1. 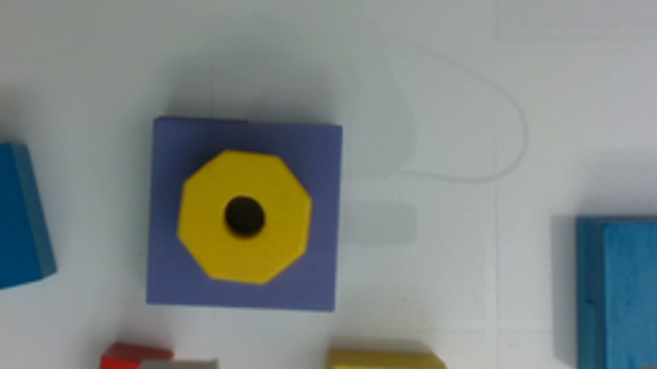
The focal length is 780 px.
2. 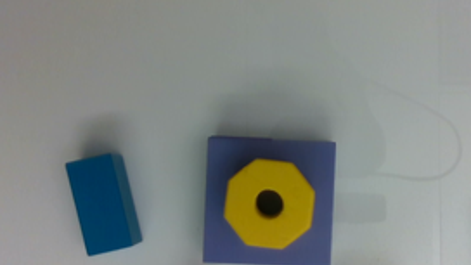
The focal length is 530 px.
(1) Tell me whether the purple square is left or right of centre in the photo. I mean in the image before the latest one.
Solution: left
